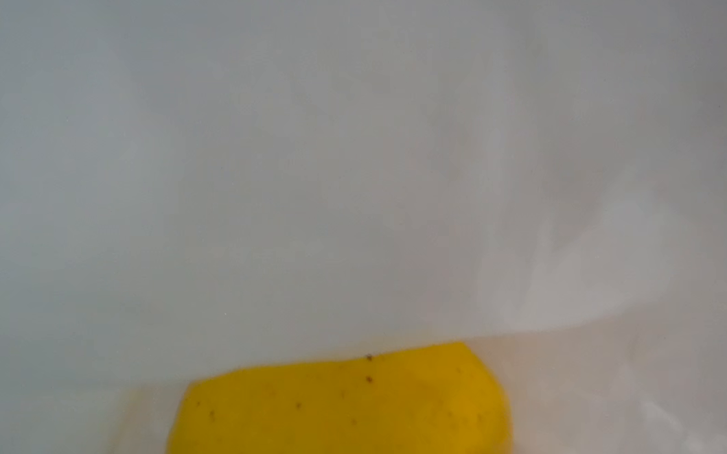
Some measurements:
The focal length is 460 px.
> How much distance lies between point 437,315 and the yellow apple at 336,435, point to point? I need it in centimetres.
7.1
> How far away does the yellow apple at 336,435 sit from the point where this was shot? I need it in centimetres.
8.0
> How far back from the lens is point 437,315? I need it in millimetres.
146
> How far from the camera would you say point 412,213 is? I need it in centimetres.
15.5
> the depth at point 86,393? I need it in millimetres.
172
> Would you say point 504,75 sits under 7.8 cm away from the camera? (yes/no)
no
